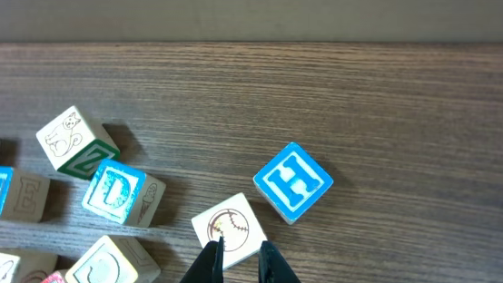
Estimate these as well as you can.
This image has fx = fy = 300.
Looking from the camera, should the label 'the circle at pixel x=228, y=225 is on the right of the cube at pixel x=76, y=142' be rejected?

no

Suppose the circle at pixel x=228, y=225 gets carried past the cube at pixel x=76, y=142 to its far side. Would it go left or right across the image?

left

